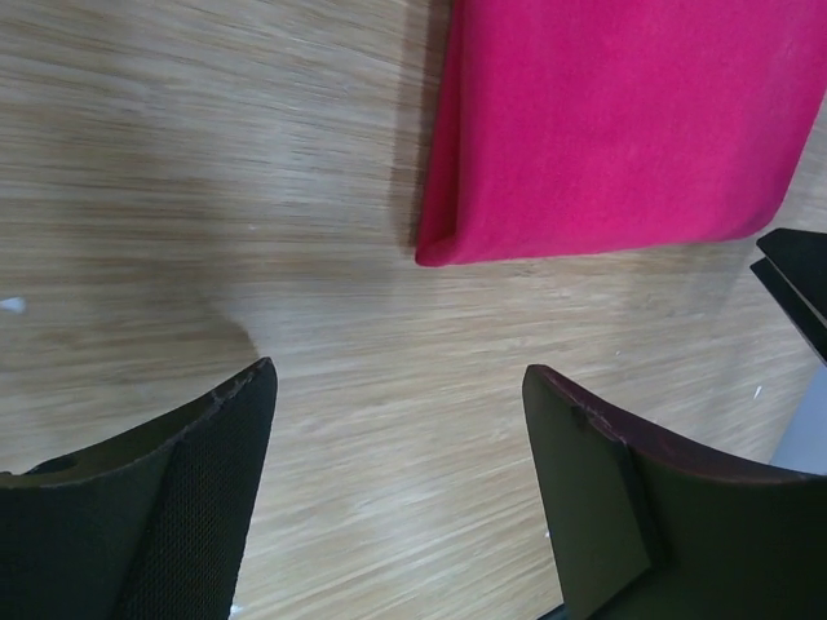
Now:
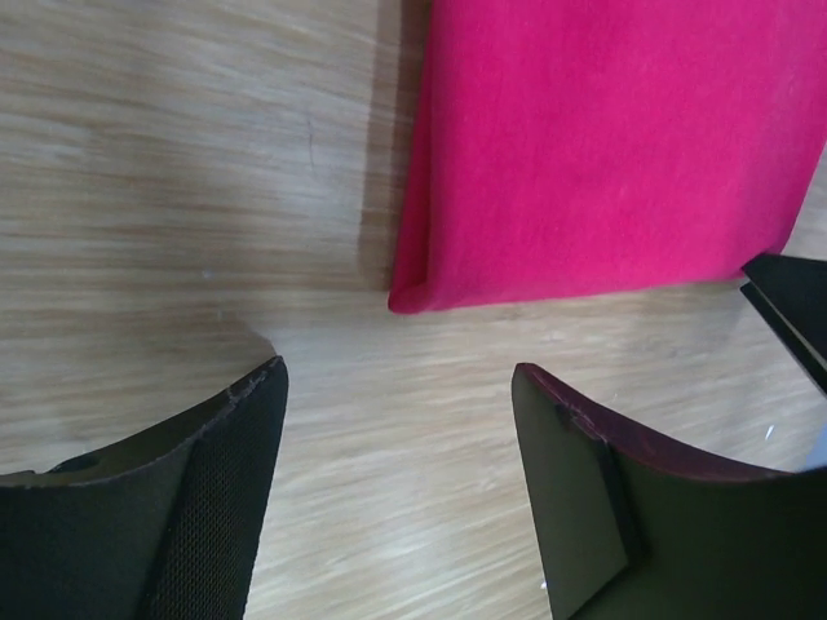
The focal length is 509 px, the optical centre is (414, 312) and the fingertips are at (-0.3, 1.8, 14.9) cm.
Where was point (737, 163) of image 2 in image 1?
[737, 125]
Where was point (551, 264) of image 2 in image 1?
[567, 218]
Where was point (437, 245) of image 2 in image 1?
[465, 197]
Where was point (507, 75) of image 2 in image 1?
[532, 36]
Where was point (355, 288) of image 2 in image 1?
[384, 242]
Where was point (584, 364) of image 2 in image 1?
[589, 321]
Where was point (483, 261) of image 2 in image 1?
[508, 214]
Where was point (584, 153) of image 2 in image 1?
[598, 112]
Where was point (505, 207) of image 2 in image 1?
[528, 163]
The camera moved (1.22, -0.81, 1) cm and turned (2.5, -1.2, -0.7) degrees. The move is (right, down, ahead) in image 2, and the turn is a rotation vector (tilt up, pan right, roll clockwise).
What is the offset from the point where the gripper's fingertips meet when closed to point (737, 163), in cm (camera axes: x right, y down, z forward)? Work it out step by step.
Same point in image 1: (737, 125)
Lens distortion: small, but there's too little parallax to triangulate reliably
Estimated depth ~ 21.3 cm
Right of the camera ~ 13.7 cm
Down from the camera ~ -6.3 cm
From the fingertips = (right, down, depth) - fingertips = (13.7, -6.3, 21.3) - (-0.3, 1.8, 14.9) = (14.0, -8.1, 6.4) cm
Would closing now pinch that exact spot? no
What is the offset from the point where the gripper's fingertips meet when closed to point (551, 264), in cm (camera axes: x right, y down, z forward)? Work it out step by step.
Same point in image 1: (567, 218)
Lens distortion: small
Without the rotation = (567, 218) rotated by (-2.5, 1.2, 0.7) degrees = (579, 242)
Parallax in x = 579 - 551 = 28 px
Pixels from centre = 579 - 414 = 165 px
Depth = (focal length * move right - pixels from centre * move ahead) / parallax = (509 * 1.22 - 165 * 1) / 28 = (620.98 - 165) / 28 = 455.98 / 28 = 16.3 cm
Right of the camera = (x - centre x) * depth / focal length = (551 - 414) * 16.3 / 509 = 4.4 cm
Down from the camera = (y - centre y) * depth / focal length = (264 - 312) * 16.3 / 509 = -1.5 cm
From the fingertips = (right, down, depth) - fingertips = (4.4, -1.5, 16.3) - (-0.3, 1.8, 14.9) = (4.7, -3.3, 1.4) cm
Would closing now pinch that exact spot? no
